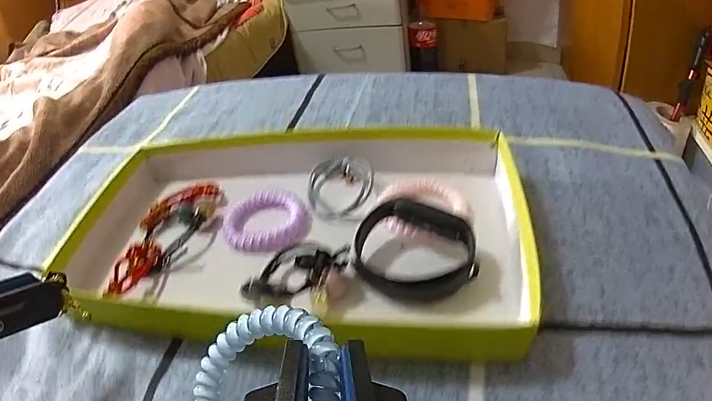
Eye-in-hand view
<question>Must the tray at (473, 333) go left or right to be in the horizontal centre of the picture?
(A) left (B) right</question>
<answer>(A) left</answer>
<question>Is the black wristband at (412, 212) narrow enough for a parallel gripper with a 9 cm stroke?
(A) Yes (B) No</question>
<answer>(A) Yes</answer>
<question>Taking the tray at (473, 333) as the starting point, is the black wristband at (412, 212) up or down in the frame?
(A) up (B) down</question>
<answer>(A) up</answer>
